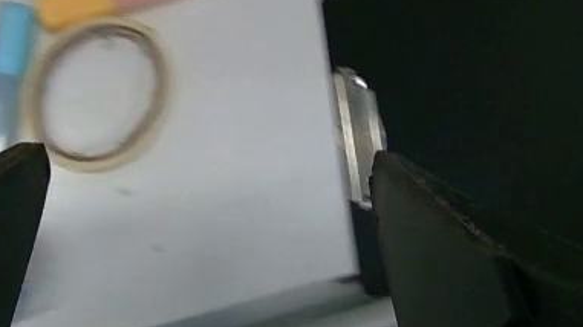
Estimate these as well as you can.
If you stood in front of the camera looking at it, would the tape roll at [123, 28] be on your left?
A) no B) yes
A
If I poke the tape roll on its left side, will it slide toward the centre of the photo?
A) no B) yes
B
